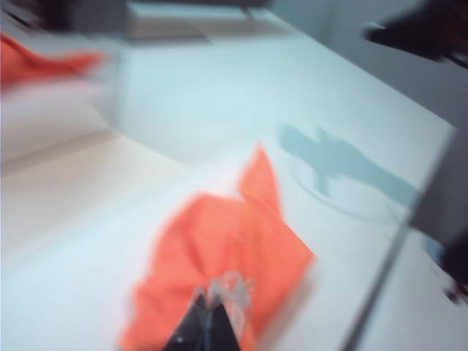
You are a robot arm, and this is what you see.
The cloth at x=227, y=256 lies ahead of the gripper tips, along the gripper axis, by 14 cm.
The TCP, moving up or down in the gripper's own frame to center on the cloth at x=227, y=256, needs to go 11 cm down.
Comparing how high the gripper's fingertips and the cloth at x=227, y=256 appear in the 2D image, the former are lower.
